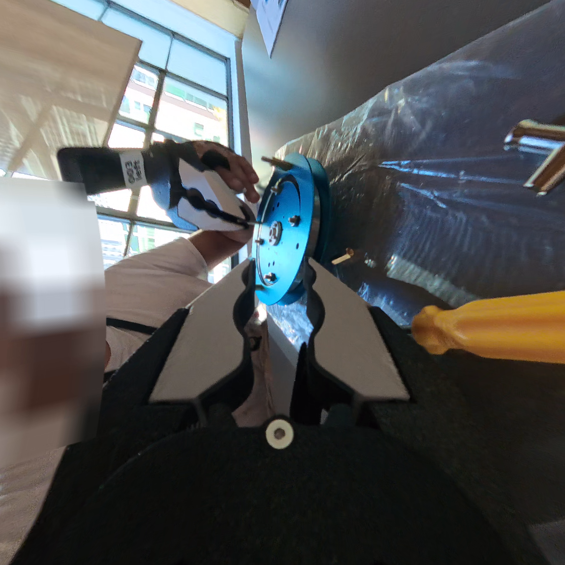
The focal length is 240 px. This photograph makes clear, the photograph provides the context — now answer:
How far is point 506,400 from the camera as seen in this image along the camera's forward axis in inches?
2.91

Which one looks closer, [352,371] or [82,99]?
[352,371]

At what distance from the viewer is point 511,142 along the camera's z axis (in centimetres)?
7.5

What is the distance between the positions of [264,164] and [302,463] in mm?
341

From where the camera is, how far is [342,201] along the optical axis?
157 mm

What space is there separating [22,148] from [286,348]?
2.728 m

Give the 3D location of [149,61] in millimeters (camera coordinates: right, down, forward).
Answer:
(-1715, -2846, 3046)

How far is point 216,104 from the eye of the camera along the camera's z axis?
3.280m

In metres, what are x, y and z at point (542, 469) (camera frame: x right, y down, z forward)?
(0.072, 0.052, 0.066)

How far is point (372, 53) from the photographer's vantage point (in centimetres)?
14.7

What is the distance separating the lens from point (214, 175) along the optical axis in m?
0.234

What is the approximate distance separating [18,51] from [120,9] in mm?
2200

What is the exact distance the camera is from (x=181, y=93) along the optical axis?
3.073 metres

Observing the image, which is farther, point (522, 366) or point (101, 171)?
point (101, 171)

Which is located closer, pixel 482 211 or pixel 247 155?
pixel 482 211

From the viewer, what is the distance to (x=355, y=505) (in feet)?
0.137

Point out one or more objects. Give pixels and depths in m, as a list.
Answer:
- disc (284, 232): 0.178 m
- yellow screwdriver handle (489, 330): 0.067 m

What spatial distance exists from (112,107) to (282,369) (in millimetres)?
3034
